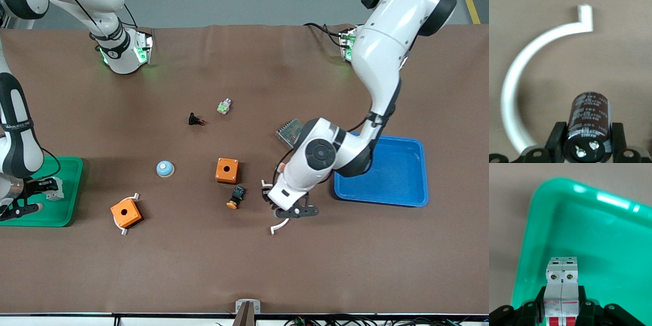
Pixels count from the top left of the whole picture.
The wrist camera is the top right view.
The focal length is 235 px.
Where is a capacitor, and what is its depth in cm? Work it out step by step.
Position in the image: (587, 129)
Opposite edges: (567, 130), (610, 130)
Size in the image = 610 - 567 = 43 px
True size ≈ 2.6 cm
Distance = focal length · true size / size in the image = 235 · 2.6 / 43 = 14.2 cm
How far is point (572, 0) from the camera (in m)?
0.243
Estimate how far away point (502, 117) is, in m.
0.240
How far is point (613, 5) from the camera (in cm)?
25.1
